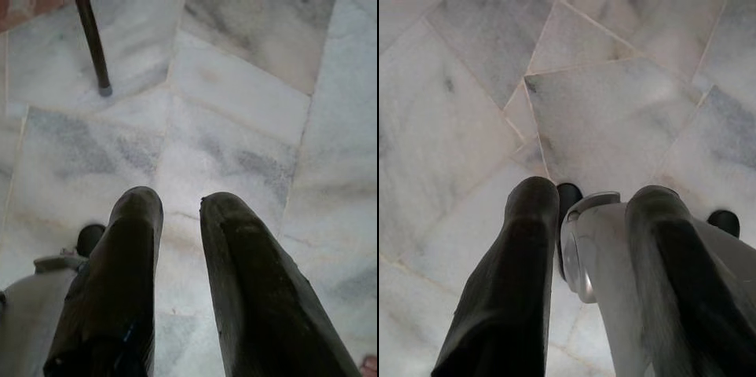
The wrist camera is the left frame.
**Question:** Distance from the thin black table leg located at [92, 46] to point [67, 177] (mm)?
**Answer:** They're about 253 millimetres apart.

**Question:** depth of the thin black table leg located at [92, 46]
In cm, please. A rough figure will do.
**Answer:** Looks like 51 centimetres.

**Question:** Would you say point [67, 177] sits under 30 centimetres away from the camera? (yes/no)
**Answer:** no

